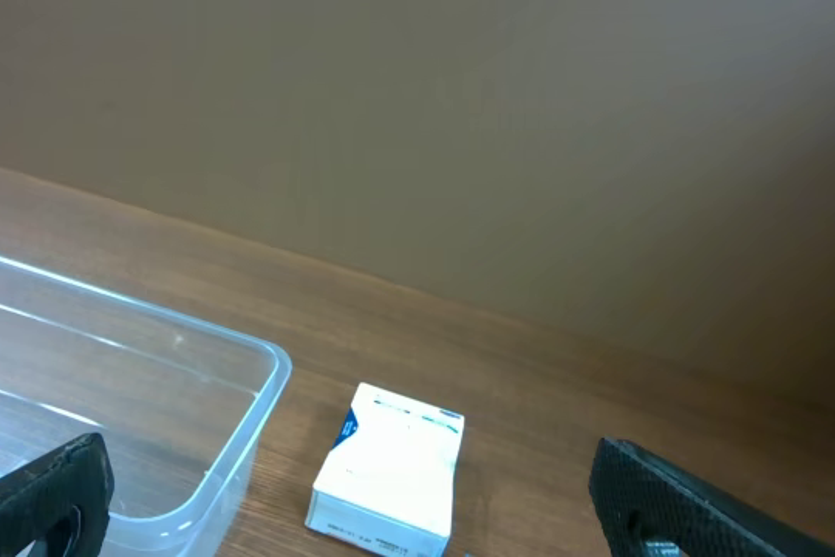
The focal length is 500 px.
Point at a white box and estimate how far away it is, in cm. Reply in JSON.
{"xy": [390, 474], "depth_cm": 29.6}
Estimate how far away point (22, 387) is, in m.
0.339
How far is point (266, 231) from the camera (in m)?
0.645
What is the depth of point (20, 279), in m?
0.292
